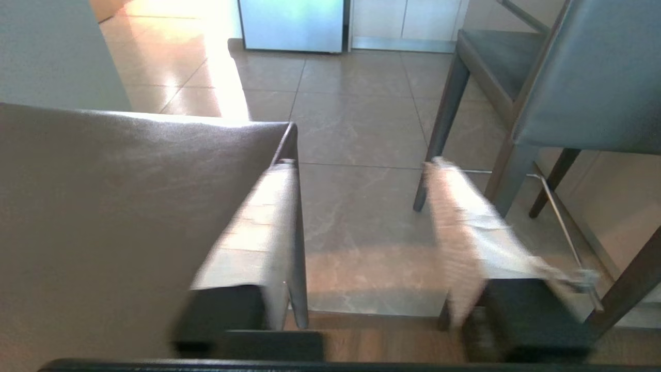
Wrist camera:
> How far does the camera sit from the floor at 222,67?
approx. 1.889 m
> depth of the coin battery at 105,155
not in view
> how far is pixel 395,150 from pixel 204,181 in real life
approx. 1.098 m
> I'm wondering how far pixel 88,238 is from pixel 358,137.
approx. 1.204 m
